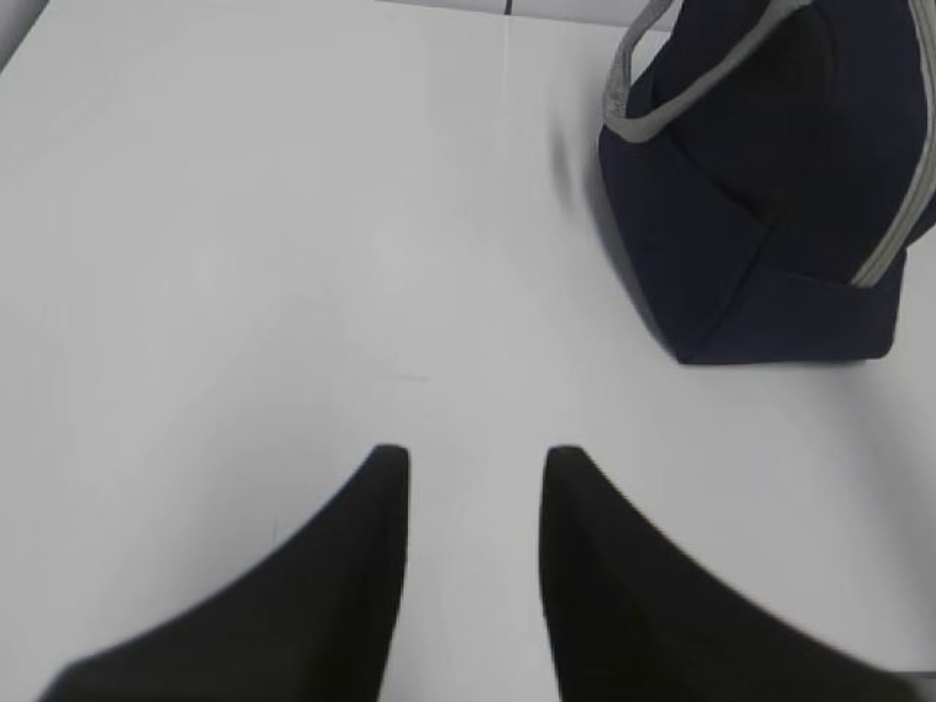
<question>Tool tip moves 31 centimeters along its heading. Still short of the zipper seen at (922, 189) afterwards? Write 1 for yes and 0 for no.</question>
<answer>0</answer>
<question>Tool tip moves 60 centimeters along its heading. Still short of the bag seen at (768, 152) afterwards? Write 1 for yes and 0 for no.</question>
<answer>0</answer>
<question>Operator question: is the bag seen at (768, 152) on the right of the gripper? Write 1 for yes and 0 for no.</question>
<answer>1</answer>
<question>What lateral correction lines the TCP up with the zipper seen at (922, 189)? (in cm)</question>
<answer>20.3 centimeters to the right</answer>
